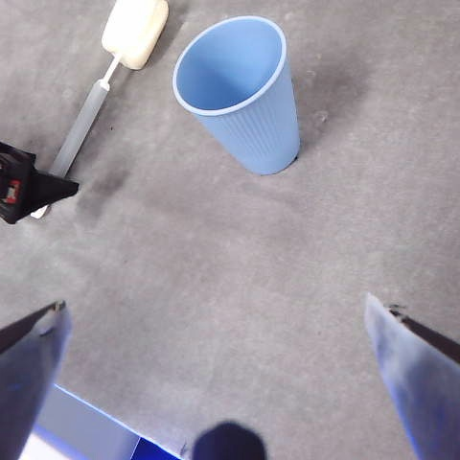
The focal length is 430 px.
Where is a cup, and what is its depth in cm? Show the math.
Pixel: (239, 91)
Edges: (222, 21), (245, 168)
Span in the image = √((245 − 222)² + (168 − 21)²) = 149 px
Physical span ≈ 11.4 cm
Depth = focal length × physical span / span in the image = 430 × 11.4 / 149 = 32.9 cm
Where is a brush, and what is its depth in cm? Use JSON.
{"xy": [85, 120], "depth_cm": 47.9}
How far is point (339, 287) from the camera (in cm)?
32.1
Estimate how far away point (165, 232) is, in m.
0.397
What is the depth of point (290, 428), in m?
0.072
